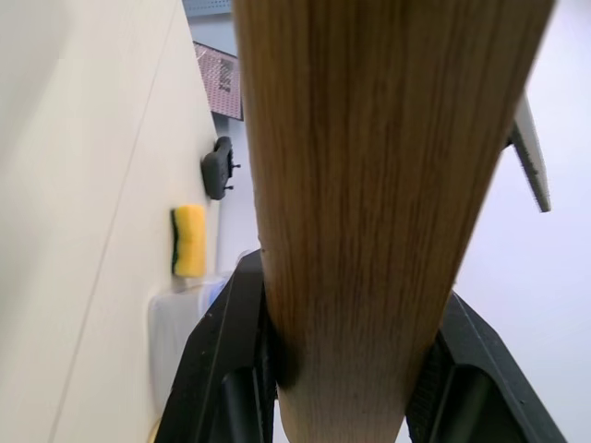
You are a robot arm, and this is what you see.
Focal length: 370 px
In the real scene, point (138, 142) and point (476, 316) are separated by 37.9 centimeters, point to point.
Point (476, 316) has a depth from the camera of 6.8 centimeters.
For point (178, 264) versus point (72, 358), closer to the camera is point (72, 358).
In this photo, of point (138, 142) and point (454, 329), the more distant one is point (138, 142).
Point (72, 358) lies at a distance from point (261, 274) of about 23.3 centimeters.
